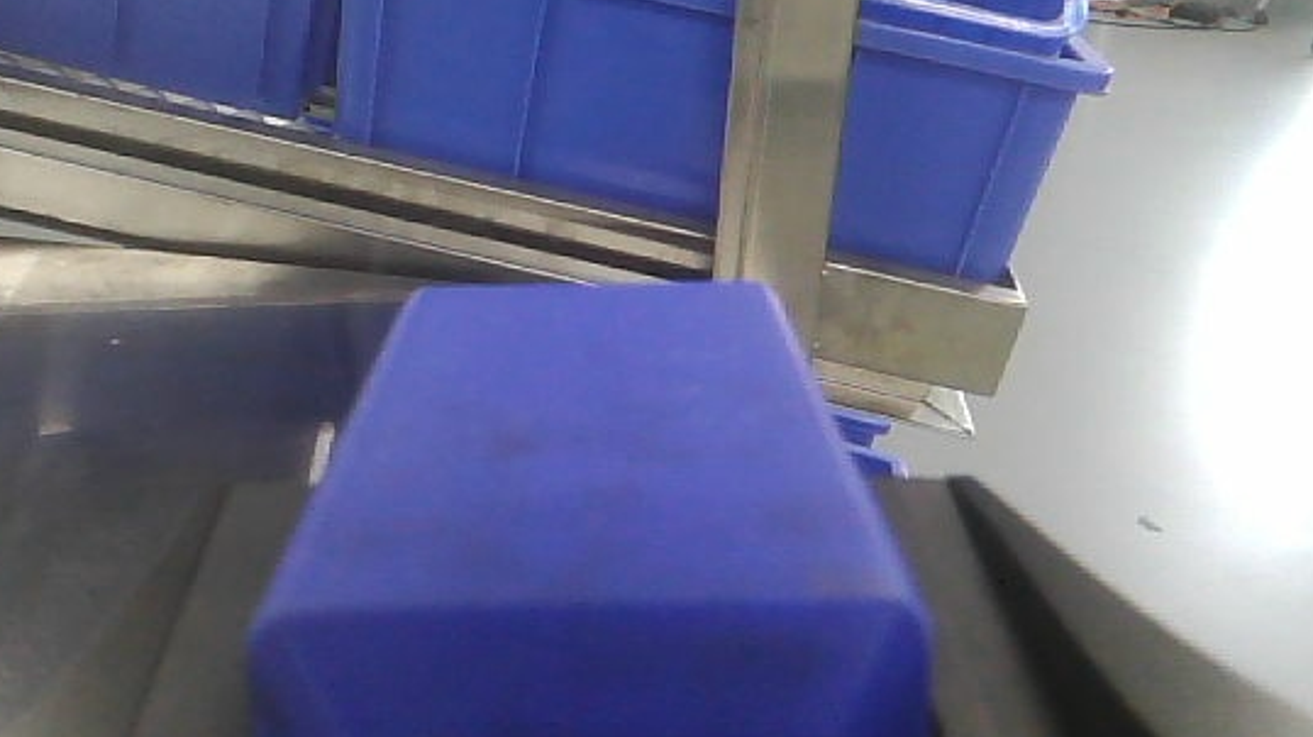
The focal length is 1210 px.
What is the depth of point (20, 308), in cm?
66.9
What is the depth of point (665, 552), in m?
0.079
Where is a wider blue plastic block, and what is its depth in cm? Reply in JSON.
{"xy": [591, 608], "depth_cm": 7.3}
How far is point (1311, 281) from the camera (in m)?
2.395
